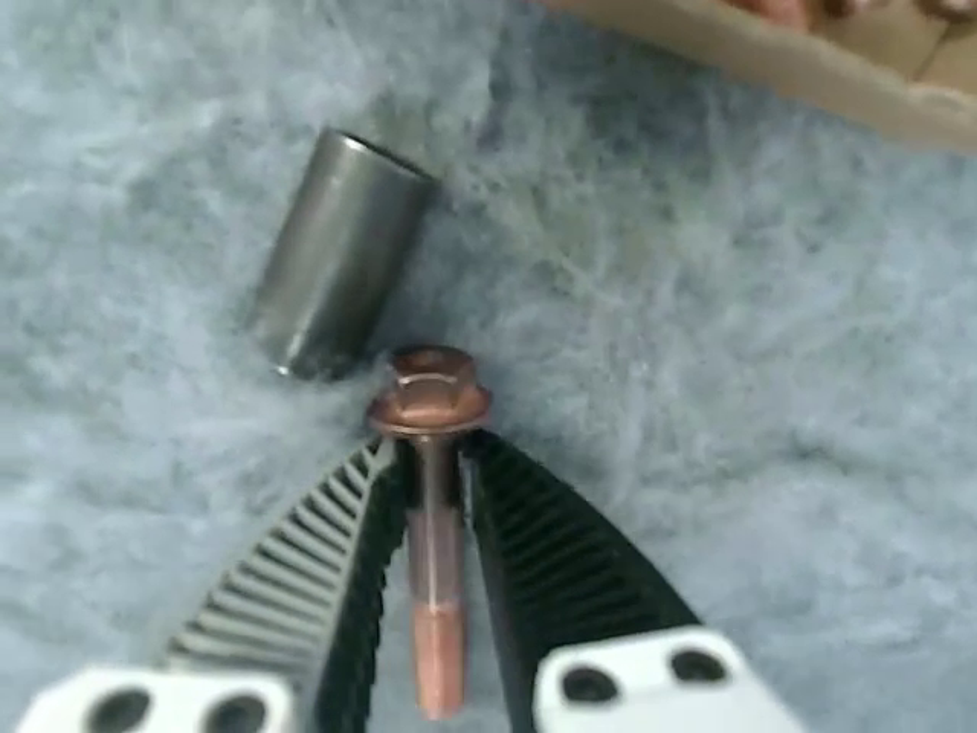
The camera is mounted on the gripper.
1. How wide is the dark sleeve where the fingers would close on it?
Roughly 0.018 m.
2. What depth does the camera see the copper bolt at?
Roughly 0.115 m.
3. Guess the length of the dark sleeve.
Roughly 0.036 m.
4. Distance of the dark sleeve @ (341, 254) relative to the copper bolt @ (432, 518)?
Roughly 0.046 m.
